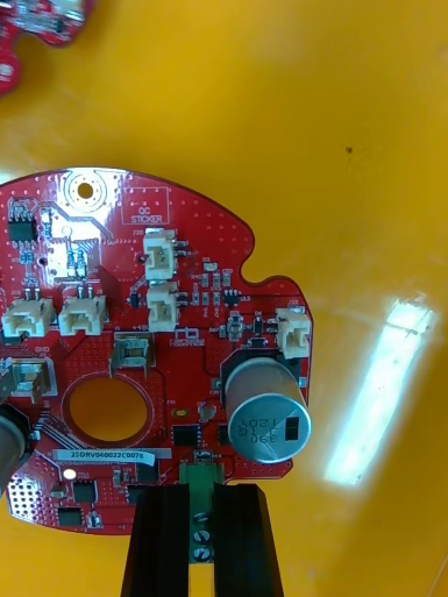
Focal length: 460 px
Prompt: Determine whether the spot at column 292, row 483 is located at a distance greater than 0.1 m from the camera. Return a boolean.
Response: true

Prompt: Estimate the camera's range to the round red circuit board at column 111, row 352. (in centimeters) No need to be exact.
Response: 11 cm

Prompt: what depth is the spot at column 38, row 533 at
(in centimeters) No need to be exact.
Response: 14 cm

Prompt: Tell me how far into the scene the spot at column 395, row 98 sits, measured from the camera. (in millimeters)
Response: 124 mm

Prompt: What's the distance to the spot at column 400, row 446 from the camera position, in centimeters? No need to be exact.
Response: 15 cm

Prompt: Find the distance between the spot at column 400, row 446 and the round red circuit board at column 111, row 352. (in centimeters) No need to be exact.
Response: 10 cm

